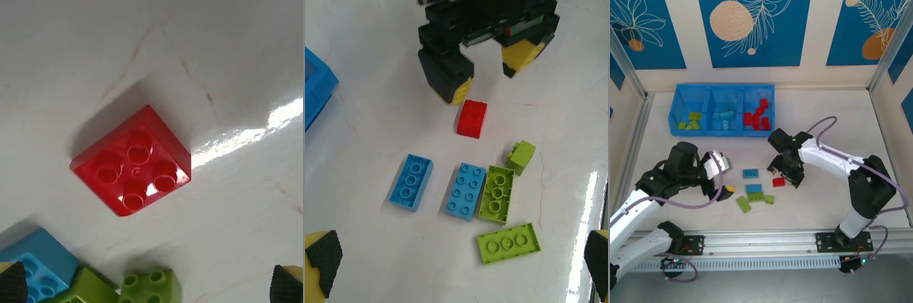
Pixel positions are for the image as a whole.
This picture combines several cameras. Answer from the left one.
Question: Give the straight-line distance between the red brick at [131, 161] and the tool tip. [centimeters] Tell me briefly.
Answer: About 4.5 cm from the red brick at [131, 161].

